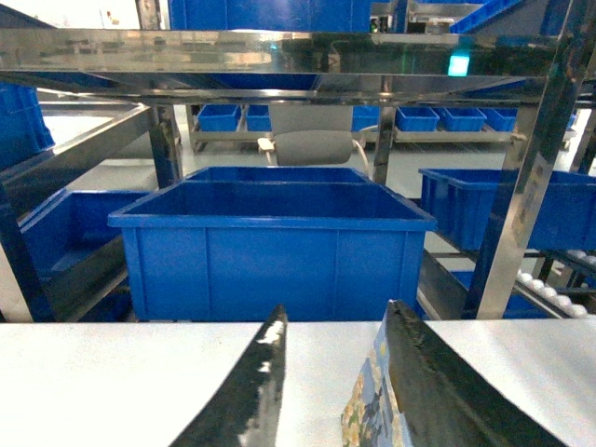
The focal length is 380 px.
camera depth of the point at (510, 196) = 43.0 centimeters
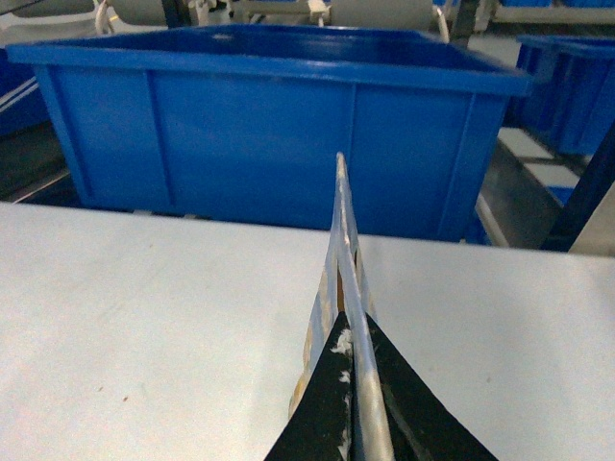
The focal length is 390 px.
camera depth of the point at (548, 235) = 35.3 centimeters
